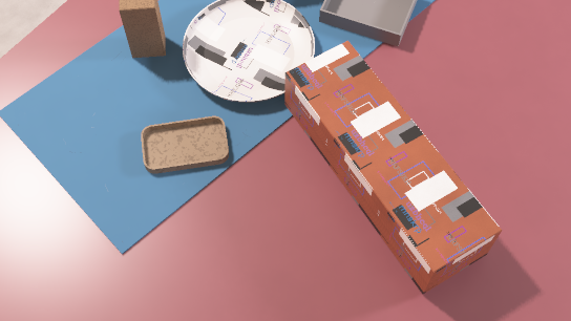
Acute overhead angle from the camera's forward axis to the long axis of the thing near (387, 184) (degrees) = 32
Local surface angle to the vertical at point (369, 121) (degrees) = 90
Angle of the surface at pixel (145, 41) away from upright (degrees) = 0
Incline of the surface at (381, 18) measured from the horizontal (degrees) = 0
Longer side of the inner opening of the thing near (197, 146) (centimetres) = 8.3
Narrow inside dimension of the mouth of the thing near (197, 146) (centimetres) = 4.8
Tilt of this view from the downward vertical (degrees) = 28
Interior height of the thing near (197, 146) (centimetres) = 0.8
